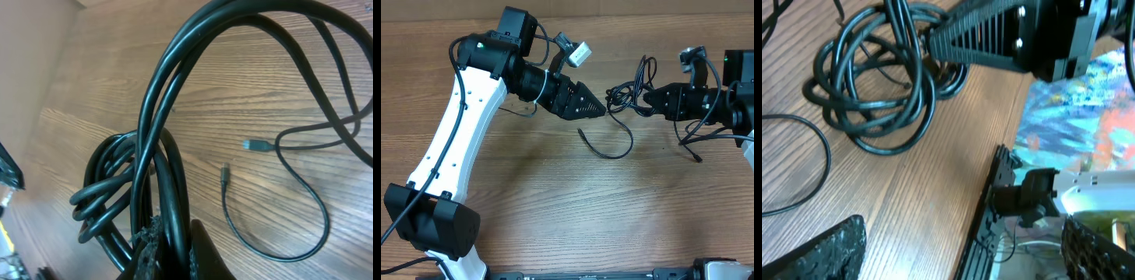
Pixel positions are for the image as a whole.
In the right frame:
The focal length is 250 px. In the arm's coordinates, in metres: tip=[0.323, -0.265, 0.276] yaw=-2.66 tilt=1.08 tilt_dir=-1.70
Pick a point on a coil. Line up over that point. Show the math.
Coil: pixel (874, 85)
Where the gripper would land: (777, 229)
Offset right in the picture ~ 0.083 m
Offset up in the picture ~ 0.223 m
Picture right, in the arm's axes = (cos(yaw), sin(yaw)) = (cos(-2.66), sin(-2.66)) = (-0.886, -0.463)
Picture up, in the arm's axes = (-sin(yaw), cos(yaw)) = (0.463, -0.886)
Move = offset right * picture right + offset up * picture up = 0.083 * (-0.886, -0.463) + 0.223 * (0.463, -0.886) = (0.030, -0.236) m
Target = tip + move = (0.323, -0.265) + (0.030, -0.236) = (0.353, -0.501) m
Length of the move = sqrt(0.030**2 + (-0.236)**2) = 0.238 m
Lined up before moving (within 0.02 m)? 0.238 >= 0.02, so no
